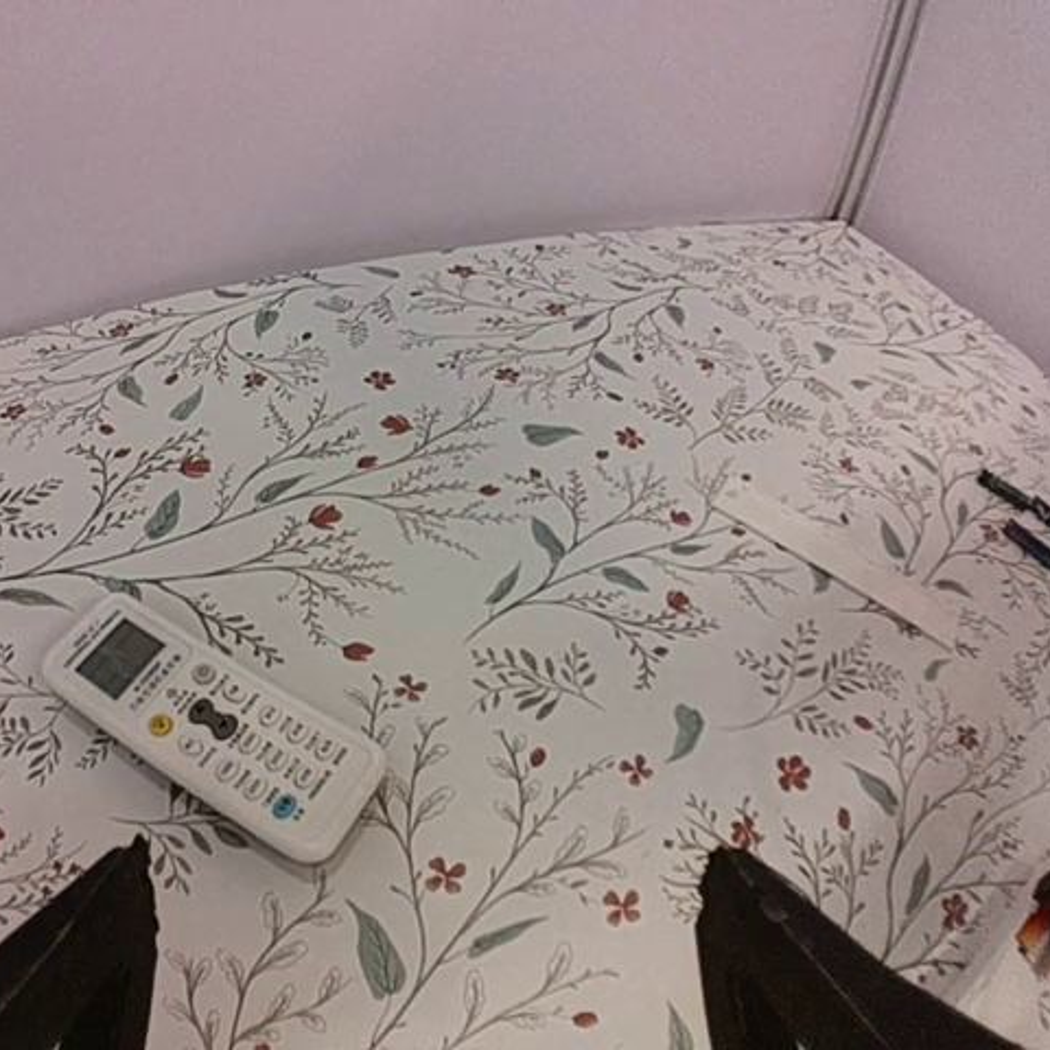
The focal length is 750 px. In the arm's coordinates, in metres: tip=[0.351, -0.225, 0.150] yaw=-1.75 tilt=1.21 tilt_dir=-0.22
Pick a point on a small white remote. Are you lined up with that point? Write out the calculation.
Small white remote: at (267, 760)
Where the gripper would land, going straight down: (390, 1003)
Gap right in the picture: about -0.042 m
Gap up in the picture: about 0.076 m
Picture right, in the arm's axes = (cos(yaw), sin(yaw)) = (cos(-1.75), sin(-1.75)) = (-0.178, -0.984)
Picture up, in the arm's axes = (-sin(yaw), cos(yaw)) = (0.984, -0.178)
Move = gap right * picture right + gap up * picture up = -0.042 * (-0.178, -0.984) + 0.076 * (0.984, -0.178) = (0.082, 0.028) m
New position = tip + move = (0.351, -0.225) + (0.082, 0.028) = (0.433, -0.197) m
Distance to move = sqrt(0.082^2 + 0.028^2) = 0.087 m
Lined up (within 0.02 m)? 0.087 >= 0.02, so no
